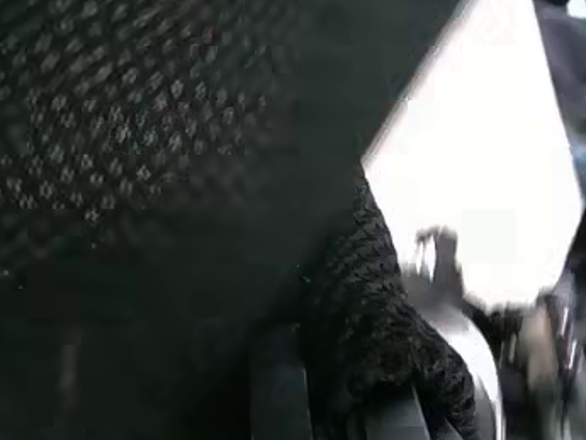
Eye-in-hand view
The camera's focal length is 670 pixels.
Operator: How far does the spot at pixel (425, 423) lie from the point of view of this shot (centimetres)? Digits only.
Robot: 6.5
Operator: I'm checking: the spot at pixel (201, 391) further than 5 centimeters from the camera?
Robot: yes
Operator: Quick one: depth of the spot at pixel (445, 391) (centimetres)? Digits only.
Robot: 7.1
